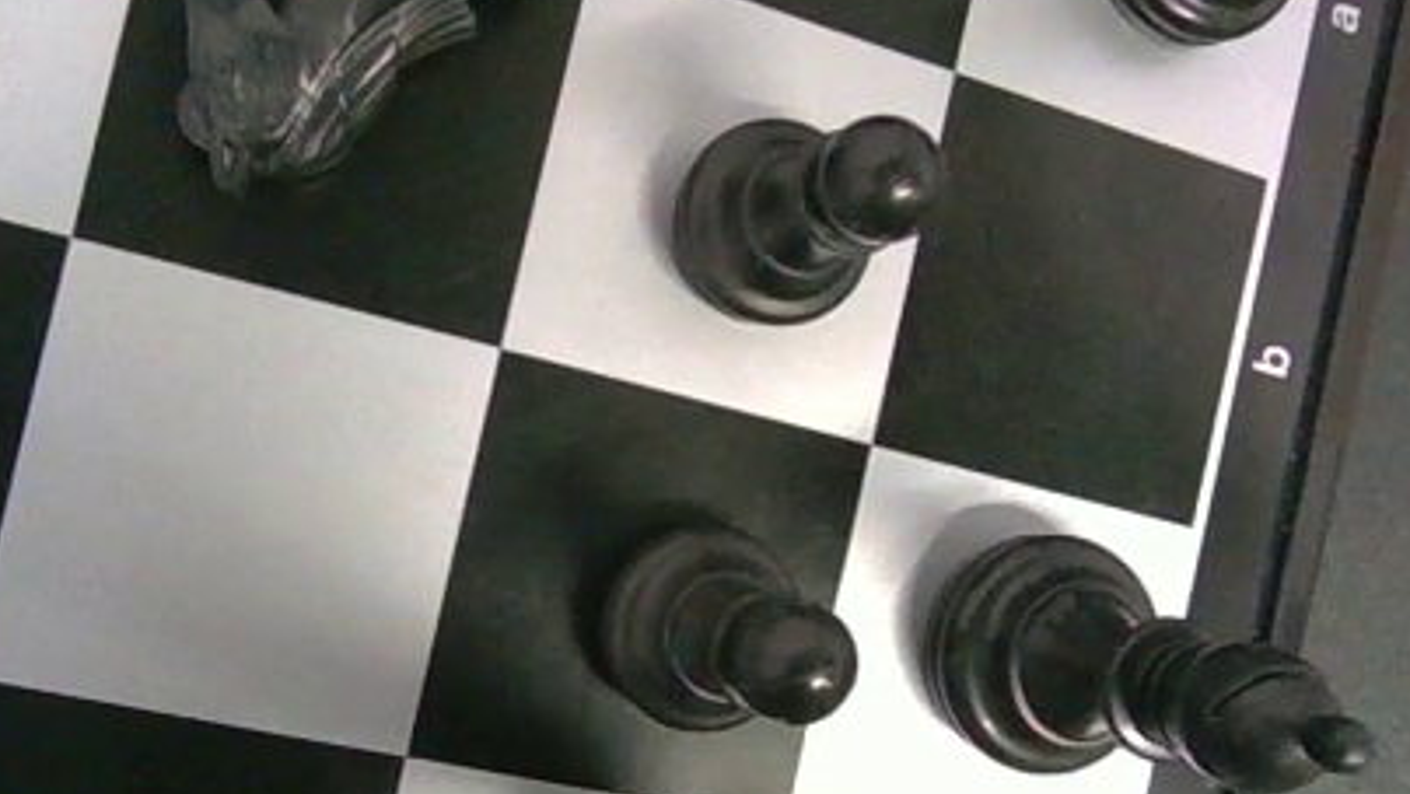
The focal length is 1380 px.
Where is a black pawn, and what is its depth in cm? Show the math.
Position in the image: (785, 208)
Opposite edges: (807, 126), (812, 315)
Apparent size = √((812 − 807)² + (315 − 126)²) = 189 px
Actual size ≈ 1.4 cm
Depth = focal length × actual size / apparent size = 1380 × 1.4 / 189 = 10.2 cm
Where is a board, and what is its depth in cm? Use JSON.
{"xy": [33, 557], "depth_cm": 9.6}
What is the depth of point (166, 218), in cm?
9.7
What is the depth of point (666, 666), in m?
0.101
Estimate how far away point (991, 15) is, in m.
0.113
